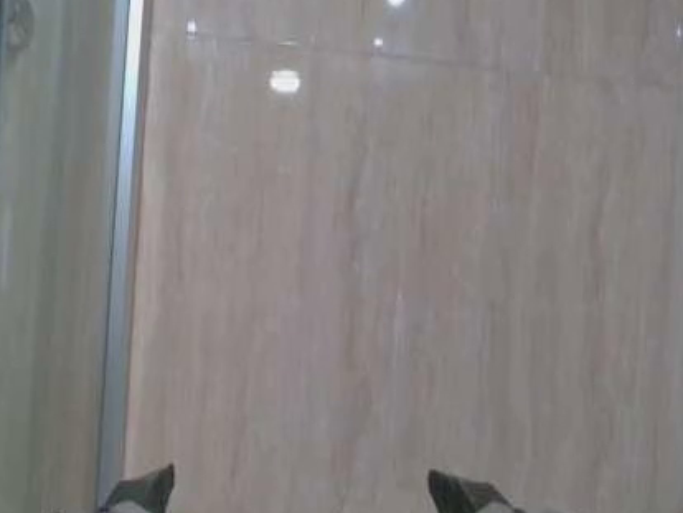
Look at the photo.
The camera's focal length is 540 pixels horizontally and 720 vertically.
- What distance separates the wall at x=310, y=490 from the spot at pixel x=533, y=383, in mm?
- That's roughly 385 mm.
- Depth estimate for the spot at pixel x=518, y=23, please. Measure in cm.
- It's roughly 95.3 cm from the lens.
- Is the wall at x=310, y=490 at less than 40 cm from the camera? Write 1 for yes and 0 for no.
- 0
